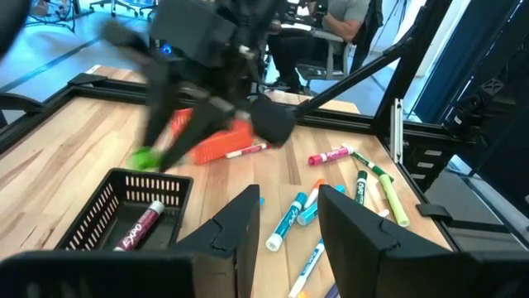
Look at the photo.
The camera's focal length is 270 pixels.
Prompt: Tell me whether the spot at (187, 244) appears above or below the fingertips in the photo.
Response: below

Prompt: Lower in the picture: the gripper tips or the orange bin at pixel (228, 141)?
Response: the gripper tips

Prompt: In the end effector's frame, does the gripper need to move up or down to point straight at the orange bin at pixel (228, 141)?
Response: down

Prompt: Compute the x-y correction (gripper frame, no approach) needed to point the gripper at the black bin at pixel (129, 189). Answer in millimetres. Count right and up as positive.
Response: (-204, -123)

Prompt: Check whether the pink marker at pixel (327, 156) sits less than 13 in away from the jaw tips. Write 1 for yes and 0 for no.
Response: 0

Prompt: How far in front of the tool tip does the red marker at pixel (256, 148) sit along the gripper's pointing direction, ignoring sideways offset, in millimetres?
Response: 408

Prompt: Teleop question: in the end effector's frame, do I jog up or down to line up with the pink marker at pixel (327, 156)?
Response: down

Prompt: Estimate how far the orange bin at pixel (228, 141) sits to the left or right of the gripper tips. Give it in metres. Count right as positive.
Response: -0.080

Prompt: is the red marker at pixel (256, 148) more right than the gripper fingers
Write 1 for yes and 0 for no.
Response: 0

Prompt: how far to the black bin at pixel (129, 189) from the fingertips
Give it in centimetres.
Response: 33.7

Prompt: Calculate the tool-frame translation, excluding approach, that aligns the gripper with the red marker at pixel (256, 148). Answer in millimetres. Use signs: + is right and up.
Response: (-31, -121)

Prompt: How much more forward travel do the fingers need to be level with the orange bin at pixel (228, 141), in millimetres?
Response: 368

